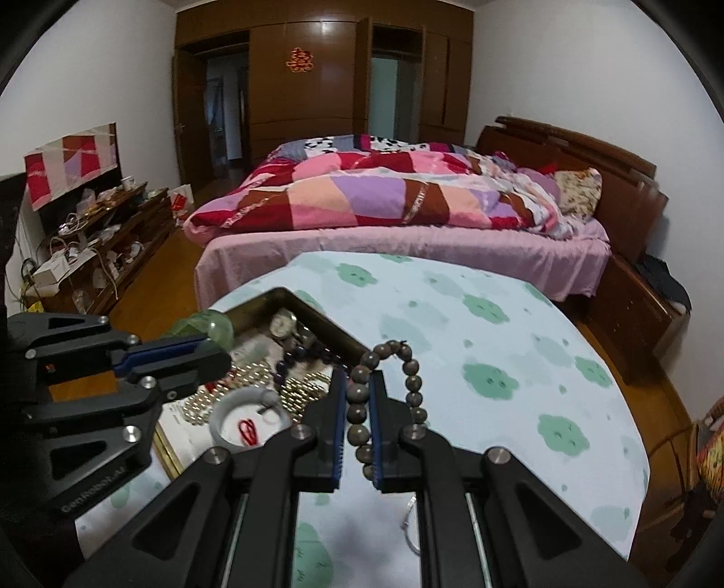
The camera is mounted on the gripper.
Q: Does the gap between the lens and the table @ (520,362) exceed 8 inches?
(A) No
(B) Yes
A: B
Q: Which would the camera see as farther away: the brown wardrobe @ (326,91) or pixel (210,269)?
(A) the brown wardrobe @ (326,91)
(B) pixel (210,269)
A: A
Q: Is pixel (221,376) nearer to the camera than the patchwork quilt @ (362,194), or the other way round?
(A) pixel (221,376)
(B) the patchwork quilt @ (362,194)
A: A
Q: In this picture, how far from the camera is pixel (458,148)?
(A) 159.0 inches
(B) 78.1 inches
A: B
Q: is the camera less than 100 inches away from pixel (326,147)
(A) No
(B) Yes
A: B
Q: From the brown wardrobe @ (326,91), how far is the table @ (520,362)?
(A) 61.5 inches
(B) 131.3 inches
A: B
Q: Identify whichever of pixel (238,194) and pixel (335,253) lies farther from the camera.
(A) pixel (335,253)
(B) pixel (238,194)
A: B
